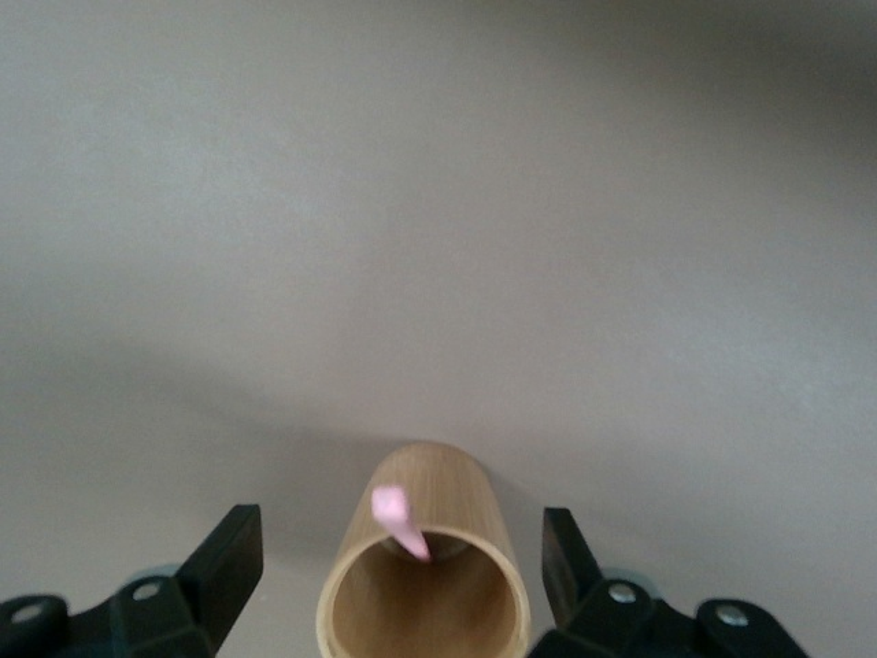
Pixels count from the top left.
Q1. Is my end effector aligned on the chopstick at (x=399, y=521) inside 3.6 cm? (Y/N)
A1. Y

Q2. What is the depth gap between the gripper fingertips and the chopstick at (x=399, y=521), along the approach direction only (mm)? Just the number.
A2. 43

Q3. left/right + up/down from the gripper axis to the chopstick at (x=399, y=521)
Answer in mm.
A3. left: 6 and down: 21

